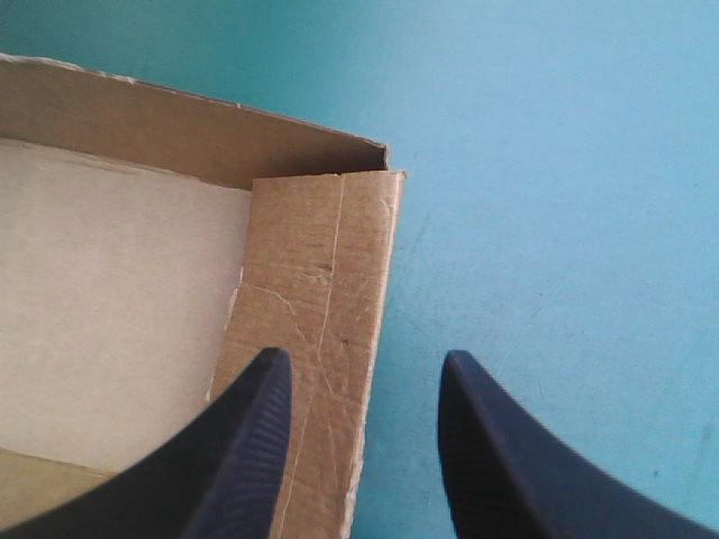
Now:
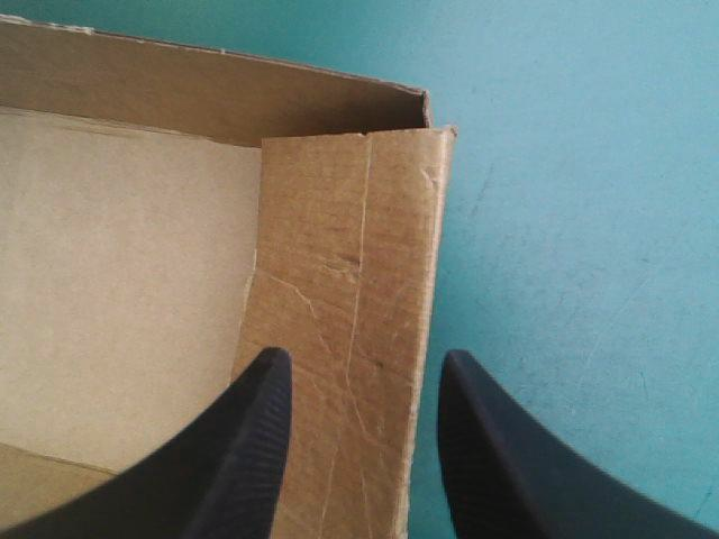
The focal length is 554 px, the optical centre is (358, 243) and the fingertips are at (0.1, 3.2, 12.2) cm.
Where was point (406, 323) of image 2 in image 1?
[366, 308]
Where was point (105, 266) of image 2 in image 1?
[95, 283]
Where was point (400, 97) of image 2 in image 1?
[367, 148]
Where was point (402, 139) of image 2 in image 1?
[368, 178]
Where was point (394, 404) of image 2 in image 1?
[356, 367]
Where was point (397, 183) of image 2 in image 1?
[363, 209]
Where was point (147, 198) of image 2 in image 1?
[139, 226]
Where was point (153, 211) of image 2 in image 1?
[144, 237]
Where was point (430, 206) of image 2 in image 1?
[387, 224]
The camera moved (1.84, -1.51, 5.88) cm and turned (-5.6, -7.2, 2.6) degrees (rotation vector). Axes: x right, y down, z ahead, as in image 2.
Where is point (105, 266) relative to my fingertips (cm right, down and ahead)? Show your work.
In image 1: (95, 283)
Lens distortion: small
Without the rotation = (95, 283) rotated by (5.6, 7.2, -2.6) degrees = (177, 238)
Parallax in x = 177 - 105 = 72 px
Pixels from centre = 177 - 358 = -181 px
Depth = (focal length * move right - pixels from centre * move ahead) / parallax = (554 * 1.84 - (-181) * 5.88) / 72 = (1019.36 - (-1064.28)) / 72 = 2083.64 / 72 = 28.9 cm
Right of the camera = (x - centre x) * depth / focal length = (105 - 358) * 28.9 / 554 = -13.2 cm
Down from the camera = (y - centre y) * depth / focal length = (266 - 243) * 28.9 / 554 = 1.2 cm
Offset = (right, down, depth) - fingertips = (-13.2, 1.2, 28.9) - (0.1, 3.2, 12.2) = (-13.3, -2.0, 16.7) cm
If I closed now, would that point be between the fingertips? no
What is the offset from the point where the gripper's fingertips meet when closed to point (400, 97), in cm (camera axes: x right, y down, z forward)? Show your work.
In image 1: (367, 148)
Lens distortion: small
Without the rotation = (367, 148) rotated by (5.6, 7.2, -2.6) degrees = (432, 88)
Parallax in x = 432 - 400 = 32 px
Pixels from centre = 432 - 358 = 74 px
Depth = (focal length * move right - pixels from centre * move ahead) / parallax = (554 * 1.84 - 74 * 5.88) / 32 = (1019.36 - 435.12) / 32 = 584.24 / 32 = 18.3 cm
Right of the camera = (x - centre x) * depth / focal length = (400 - 358) * 18.3 / 554 = 1.4 cm
Down from the camera = (y - centre y) * depth / focal length = (97 - 243) * 18.3 / 554 = -4.8 cm
Offset = (right, down, depth) - fingertips = (1.4, -4.8, 18.3) - (0.1, 3.2, 12.2) = (1.3, -8.0, 6.1) cm
If I closed now, would that point be between the fingertips? no
